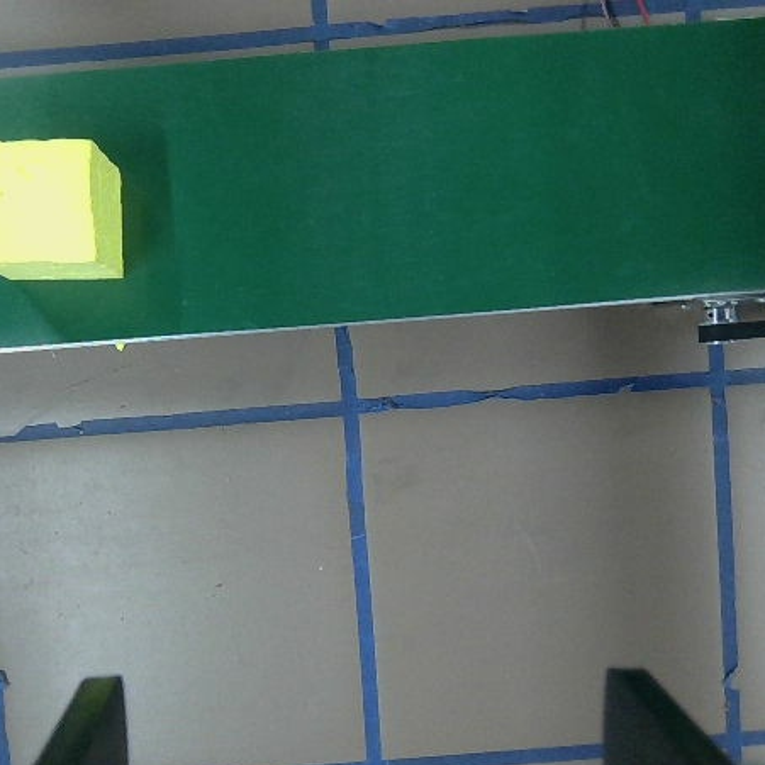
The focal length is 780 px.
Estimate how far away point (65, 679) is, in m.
0.52
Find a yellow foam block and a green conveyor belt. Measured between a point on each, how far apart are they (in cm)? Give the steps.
Yellow foam block: at (46, 219), depth ≈ 38.9 cm
Green conveyor belt: at (619, 165), depth ≈ 43.3 cm
Difference across the image ≈ 30.5 cm
Depth difference = 43.3 - 38.9 = 4.4 cm
Total distance = √(difference across the image² + depth difference²) = √(30.5² + 4.4²) = 30.8 cm
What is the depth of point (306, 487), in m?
0.52
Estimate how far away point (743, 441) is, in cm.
51.3
